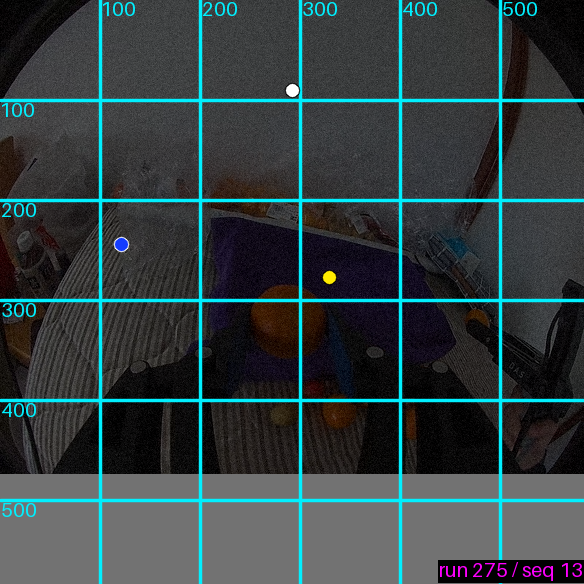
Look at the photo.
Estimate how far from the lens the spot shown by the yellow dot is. 32.8 centimetres
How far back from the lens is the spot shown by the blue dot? 21.5 centimetres
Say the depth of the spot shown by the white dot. 35.0 centimetres
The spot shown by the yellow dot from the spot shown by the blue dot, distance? 28.8 centimetres
